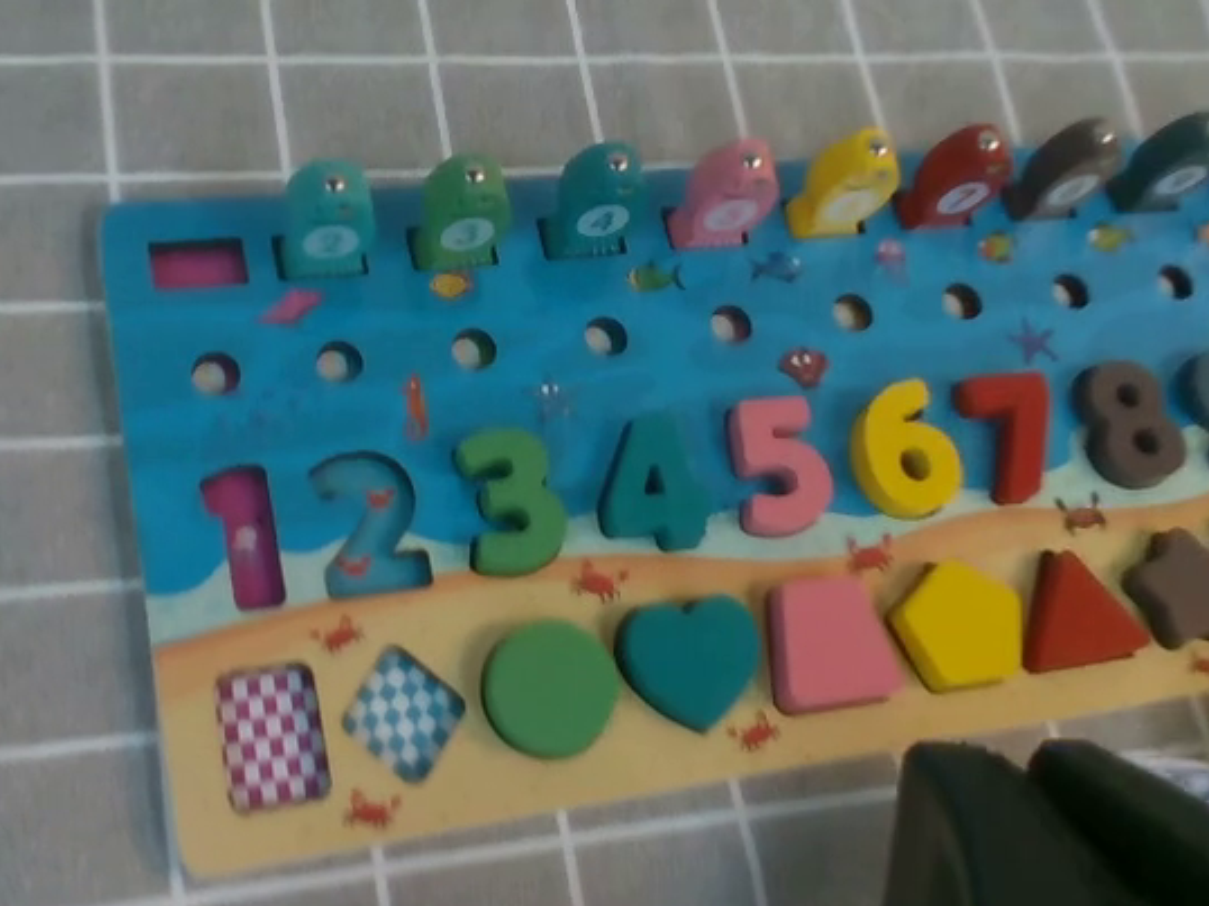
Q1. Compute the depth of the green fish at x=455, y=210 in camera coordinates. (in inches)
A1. Somewhere near 14 in.

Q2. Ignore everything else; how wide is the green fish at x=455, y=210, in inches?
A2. About 1 in.

